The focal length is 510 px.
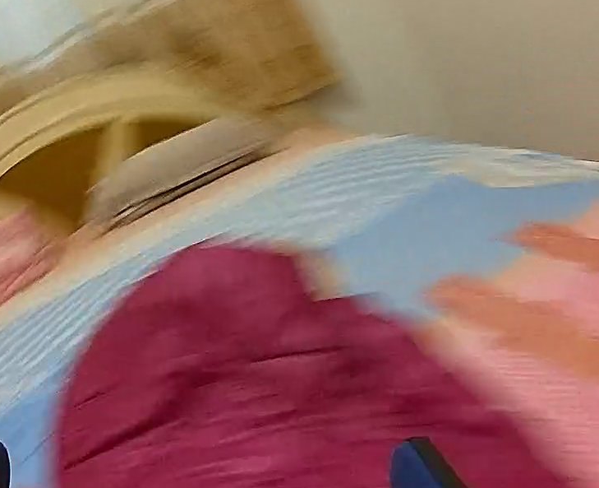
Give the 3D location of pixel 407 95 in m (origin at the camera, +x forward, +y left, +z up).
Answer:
(2.059, -0.471, 0.624)

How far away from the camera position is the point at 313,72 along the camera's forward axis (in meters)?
1.880

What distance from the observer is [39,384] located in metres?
0.615

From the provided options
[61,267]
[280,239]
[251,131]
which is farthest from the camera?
[251,131]

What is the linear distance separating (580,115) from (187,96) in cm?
135.8

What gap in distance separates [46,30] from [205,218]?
3.669ft

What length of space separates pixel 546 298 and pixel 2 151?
71.19 inches

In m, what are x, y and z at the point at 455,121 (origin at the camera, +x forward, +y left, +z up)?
(2.094, -0.690, 0.533)

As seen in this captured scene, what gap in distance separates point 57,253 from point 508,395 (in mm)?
1578

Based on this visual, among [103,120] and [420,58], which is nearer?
[103,120]

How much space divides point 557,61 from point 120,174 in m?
1.446

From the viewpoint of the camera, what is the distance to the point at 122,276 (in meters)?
0.964

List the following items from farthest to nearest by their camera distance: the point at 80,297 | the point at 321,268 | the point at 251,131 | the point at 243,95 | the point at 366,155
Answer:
the point at 243,95 → the point at 251,131 → the point at 366,155 → the point at 80,297 → the point at 321,268

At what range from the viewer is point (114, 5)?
1644 mm

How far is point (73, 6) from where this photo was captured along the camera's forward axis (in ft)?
5.256

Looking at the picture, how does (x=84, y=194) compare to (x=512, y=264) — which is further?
(x=84, y=194)

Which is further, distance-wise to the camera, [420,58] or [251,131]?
[420,58]

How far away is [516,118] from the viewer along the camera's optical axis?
67.60 inches

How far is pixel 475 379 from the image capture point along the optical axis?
1.127 feet

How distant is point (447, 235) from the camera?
589 mm

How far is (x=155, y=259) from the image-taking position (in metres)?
0.979

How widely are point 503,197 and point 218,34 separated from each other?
142.6 cm

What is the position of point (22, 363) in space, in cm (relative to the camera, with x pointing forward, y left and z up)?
(72.1, 44.7, -19.1)
